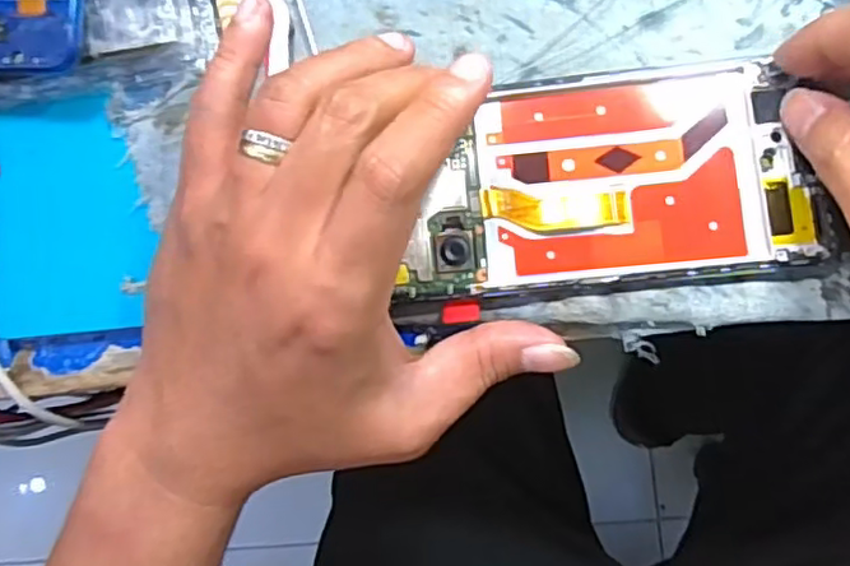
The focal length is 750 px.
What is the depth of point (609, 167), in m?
0.259
